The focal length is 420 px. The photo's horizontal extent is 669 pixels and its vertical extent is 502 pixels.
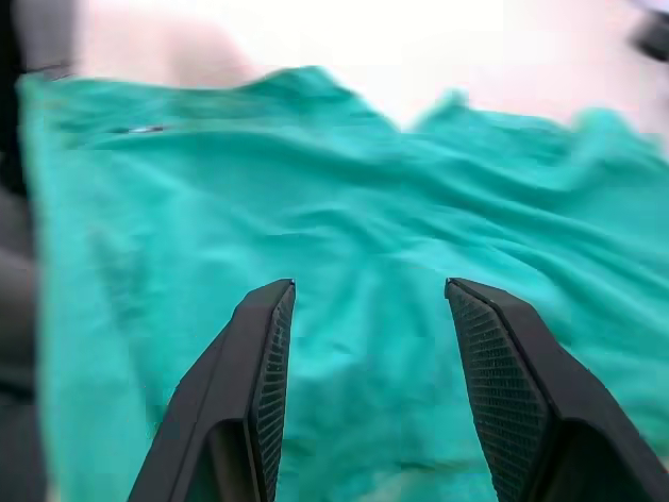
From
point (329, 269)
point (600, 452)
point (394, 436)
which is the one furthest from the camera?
point (329, 269)

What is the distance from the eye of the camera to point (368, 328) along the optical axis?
21.1 centimetres

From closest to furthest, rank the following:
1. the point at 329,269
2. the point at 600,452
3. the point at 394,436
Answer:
the point at 600,452 < the point at 394,436 < the point at 329,269

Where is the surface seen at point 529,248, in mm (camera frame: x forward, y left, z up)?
(281, -130, 2)

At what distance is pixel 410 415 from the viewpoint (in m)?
0.186

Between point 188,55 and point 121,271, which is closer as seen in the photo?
point 121,271

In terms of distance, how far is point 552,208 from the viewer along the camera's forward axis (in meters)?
0.306

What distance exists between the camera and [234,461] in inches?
2.39

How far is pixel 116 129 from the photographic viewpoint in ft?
0.877

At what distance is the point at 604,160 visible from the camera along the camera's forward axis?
0.315 metres

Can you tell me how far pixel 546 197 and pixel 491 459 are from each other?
0.272 metres

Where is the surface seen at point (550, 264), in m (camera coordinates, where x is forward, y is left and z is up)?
(0.276, -0.142, -0.009)

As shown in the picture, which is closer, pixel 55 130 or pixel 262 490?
pixel 262 490

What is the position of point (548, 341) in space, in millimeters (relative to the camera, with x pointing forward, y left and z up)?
(69, -35, -15)

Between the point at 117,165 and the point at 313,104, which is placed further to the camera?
the point at 313,104

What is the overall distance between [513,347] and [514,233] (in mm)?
247

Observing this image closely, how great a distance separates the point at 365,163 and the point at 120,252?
168 millimetres

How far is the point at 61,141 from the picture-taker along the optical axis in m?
0.249

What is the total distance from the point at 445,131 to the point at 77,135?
26.5cm

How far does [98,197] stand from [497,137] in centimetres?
30.2

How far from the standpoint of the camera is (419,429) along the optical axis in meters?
0.184

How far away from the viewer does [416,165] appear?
308mm

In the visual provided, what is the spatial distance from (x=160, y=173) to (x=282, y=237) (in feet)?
0.278
